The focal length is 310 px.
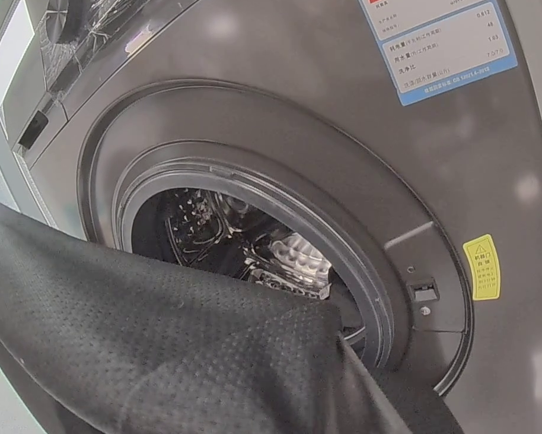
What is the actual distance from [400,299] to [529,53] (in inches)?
7.52

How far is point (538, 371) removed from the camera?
199 mm

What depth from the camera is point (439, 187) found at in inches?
6.65

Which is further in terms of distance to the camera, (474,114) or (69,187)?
(69,187)

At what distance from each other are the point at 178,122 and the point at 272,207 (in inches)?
4.04

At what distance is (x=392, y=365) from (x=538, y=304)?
0.14 metres

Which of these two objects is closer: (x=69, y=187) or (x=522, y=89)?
(x=522, y=89)

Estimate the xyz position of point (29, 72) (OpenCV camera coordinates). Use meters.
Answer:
(-0.294, -0.159, 0.291)

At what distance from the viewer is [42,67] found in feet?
0.88

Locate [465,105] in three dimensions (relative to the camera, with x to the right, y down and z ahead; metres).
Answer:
(0.102, -0.056, 0.136)

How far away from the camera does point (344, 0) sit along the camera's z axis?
134mm

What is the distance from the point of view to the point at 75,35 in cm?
21.9

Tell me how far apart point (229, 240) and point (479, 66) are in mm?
614

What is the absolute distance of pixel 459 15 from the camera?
11.2 centimetres

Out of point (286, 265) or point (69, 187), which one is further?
point (286, 265)

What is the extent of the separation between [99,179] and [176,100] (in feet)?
0.57

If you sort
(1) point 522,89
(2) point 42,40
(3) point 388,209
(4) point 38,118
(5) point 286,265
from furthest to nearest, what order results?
1. (5) point 286,265
2. (4) point 38,118
3. (2) point 42,40
4. (3) point 388,209
5. (1) point 522,89

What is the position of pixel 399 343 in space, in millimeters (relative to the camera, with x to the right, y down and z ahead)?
(110, 114, 254)

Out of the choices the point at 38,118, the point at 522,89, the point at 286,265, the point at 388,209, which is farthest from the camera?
the point at 286,265

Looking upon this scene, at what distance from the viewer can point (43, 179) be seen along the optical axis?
1.273 feet

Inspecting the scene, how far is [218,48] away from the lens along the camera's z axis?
18.2 centimetres

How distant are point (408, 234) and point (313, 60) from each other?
12.8 centimetres

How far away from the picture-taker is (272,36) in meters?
0.16
